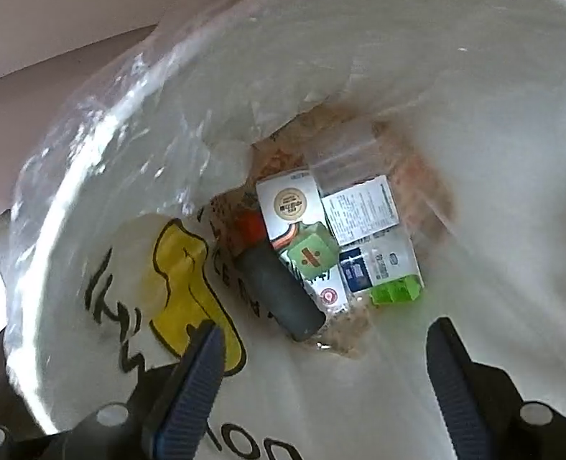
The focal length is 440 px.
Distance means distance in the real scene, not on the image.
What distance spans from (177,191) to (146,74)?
4.1 cm

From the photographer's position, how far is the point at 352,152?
34.6 cm

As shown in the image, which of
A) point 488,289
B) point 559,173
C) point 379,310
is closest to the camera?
point 559,173

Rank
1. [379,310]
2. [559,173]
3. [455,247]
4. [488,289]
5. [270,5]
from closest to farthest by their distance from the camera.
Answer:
[270,5]
[559,173]
[488,289]
[455,247]
[379,310]

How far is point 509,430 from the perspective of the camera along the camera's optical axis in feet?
0.234

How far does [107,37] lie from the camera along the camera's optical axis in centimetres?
34.5

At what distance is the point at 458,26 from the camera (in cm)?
12.1

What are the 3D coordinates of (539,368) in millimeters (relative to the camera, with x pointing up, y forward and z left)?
(-81, 212, -144)

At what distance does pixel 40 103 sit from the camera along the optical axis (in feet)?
1.172

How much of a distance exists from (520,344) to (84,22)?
387mm

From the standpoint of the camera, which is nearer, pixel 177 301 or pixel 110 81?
pixel 110 81

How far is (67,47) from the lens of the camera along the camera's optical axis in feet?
1.025

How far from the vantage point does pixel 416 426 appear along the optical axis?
25.8cm

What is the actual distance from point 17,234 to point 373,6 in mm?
112

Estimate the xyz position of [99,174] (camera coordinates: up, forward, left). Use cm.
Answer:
(1.4, 10.3, 4.6)

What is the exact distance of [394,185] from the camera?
1.161ft

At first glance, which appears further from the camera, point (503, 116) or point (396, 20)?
point (503, 116)

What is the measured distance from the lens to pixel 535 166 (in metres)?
0.207

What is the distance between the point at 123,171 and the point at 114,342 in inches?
3.52

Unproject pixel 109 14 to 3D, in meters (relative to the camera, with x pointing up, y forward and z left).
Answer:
(0.165, 0.294, 0.139)

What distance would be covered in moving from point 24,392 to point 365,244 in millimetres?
284

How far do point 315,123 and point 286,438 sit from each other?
23.5 centimetres

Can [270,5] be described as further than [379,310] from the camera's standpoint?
No
